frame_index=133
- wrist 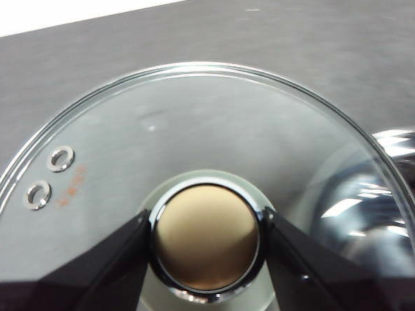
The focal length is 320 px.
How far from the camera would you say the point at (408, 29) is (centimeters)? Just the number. 50.6
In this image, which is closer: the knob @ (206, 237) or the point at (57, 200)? knob @ (206, 237)
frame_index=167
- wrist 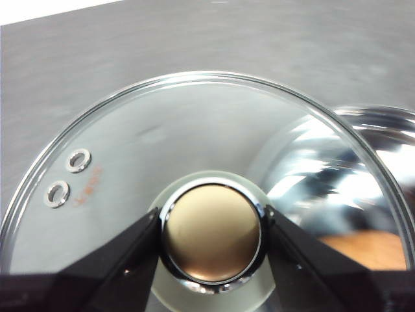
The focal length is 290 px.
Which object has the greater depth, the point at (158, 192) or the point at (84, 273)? point at (158, 192)
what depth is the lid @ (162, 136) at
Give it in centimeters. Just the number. 20.2
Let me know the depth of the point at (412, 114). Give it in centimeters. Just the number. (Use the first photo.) 43.1
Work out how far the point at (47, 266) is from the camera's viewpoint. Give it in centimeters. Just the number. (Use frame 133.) 38.3
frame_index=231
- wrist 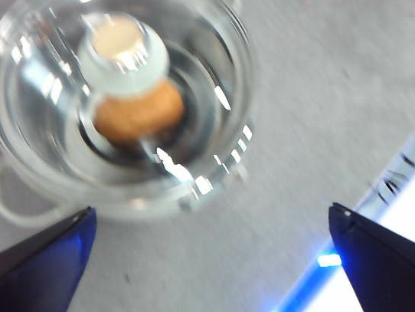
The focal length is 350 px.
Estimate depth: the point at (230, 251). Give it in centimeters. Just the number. 42.0
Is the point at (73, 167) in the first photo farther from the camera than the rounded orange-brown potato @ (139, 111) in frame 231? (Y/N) N
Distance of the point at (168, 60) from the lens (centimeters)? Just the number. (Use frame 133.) 50.2
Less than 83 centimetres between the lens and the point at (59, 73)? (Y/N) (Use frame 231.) Y
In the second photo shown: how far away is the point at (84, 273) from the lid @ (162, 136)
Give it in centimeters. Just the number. 13.2
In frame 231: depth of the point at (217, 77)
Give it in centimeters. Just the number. 39.5
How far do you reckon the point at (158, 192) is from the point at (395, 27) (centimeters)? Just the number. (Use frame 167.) 52.4
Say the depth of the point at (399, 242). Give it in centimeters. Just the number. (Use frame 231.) 8.2
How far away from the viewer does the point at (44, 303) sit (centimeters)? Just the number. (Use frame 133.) 6.1
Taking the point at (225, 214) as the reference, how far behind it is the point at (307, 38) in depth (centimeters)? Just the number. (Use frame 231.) 6.5
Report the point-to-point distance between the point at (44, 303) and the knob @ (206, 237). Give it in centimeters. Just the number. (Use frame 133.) 6.0
